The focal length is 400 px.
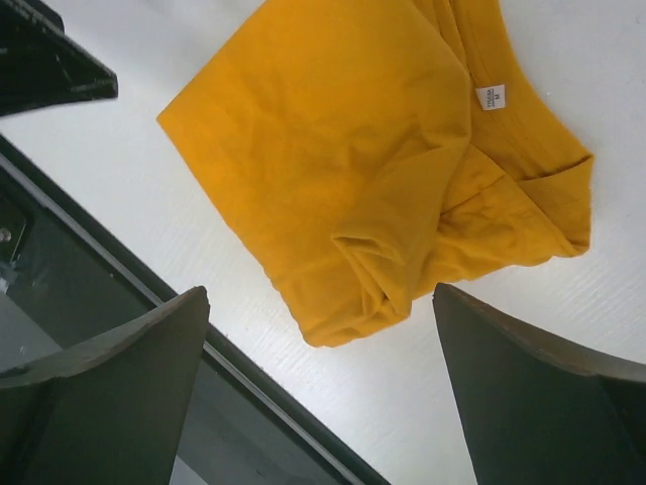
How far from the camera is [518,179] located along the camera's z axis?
10.58 inches

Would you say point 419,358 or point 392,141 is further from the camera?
point 419,358

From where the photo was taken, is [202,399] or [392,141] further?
[202,399]

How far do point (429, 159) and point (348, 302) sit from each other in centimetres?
11.5

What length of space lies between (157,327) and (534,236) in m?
0.237

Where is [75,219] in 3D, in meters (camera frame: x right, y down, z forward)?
(-0.241, -0.024, 0.381)

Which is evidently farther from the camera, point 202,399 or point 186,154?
point 202,399

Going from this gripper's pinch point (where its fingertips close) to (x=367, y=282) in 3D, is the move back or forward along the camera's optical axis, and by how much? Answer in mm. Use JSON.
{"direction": "forward", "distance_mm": 121}

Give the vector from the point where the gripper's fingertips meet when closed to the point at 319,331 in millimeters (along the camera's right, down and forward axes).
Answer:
(-1, 50, 156)

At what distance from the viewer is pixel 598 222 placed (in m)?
0.266

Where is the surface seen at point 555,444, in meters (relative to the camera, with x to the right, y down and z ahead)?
(0.044, 0.037, 0.073)

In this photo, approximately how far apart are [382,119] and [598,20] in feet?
0.463

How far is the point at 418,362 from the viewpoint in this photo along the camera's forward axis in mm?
329

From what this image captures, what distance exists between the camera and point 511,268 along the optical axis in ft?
0.943

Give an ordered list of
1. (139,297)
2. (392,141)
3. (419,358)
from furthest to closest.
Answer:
(139,297) → (419,358) → (392,141)

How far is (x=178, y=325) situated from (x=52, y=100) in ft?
0.405

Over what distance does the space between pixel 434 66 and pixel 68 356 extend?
23.3cm

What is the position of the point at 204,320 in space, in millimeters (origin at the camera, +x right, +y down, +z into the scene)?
(-44, 28, 147)

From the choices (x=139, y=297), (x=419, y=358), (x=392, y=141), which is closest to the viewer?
(x=392, y=141)

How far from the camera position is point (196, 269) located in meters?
0.360

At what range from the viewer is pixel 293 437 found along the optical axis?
1.276 ft

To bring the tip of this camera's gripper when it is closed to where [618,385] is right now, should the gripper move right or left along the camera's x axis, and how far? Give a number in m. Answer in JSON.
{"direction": "right", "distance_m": 0.045}

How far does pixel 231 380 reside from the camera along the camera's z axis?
1.273ft

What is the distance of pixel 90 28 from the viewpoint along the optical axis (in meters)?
0.322

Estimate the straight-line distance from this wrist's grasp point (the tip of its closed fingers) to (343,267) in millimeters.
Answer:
135

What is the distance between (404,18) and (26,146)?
0.358 m

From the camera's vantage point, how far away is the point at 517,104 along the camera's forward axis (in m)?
0.257
